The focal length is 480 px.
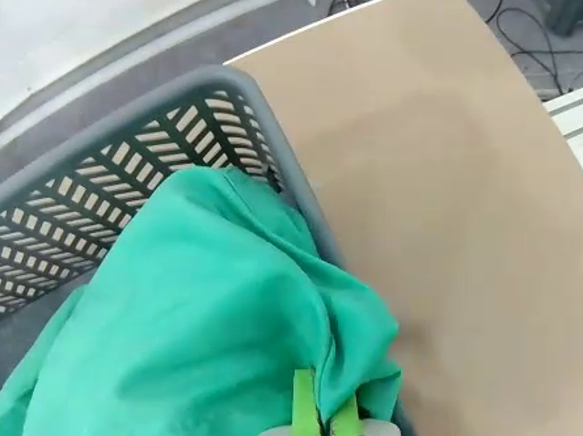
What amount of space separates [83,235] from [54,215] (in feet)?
0.12

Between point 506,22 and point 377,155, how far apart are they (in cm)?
128.9

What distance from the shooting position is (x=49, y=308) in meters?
0.32

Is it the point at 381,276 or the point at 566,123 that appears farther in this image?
the point at 566,123

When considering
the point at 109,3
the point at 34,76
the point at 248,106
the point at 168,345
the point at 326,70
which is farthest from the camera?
the point at 34,76

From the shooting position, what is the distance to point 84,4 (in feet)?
4.21

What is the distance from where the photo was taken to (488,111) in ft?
1.00

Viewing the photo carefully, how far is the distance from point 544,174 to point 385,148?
10.9 centimetres

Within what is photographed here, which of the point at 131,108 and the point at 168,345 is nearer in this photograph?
the point at 168,345

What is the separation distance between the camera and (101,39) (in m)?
1.45

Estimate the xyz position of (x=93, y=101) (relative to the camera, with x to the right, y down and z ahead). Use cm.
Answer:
(-69.2, -41.1, 152.6)

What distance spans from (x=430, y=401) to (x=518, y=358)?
0.199 feet

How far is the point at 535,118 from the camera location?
296mm

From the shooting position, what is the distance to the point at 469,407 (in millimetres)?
253

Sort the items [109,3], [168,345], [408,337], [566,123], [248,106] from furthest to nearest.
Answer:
[109,3] > [566,123] > [408,337] > [248,106] > [168,345]

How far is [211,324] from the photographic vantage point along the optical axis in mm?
141

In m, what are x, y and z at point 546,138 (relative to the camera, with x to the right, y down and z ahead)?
(0.175, -0.058, 0.291)

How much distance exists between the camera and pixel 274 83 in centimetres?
33.8

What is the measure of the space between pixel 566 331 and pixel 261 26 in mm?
1422

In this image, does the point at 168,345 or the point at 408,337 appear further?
the point at 408,337

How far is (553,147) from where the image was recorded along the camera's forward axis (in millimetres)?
289

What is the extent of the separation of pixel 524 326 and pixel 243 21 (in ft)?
4.77

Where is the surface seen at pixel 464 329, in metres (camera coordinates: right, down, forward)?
(0.104, 0.067, 0.268)
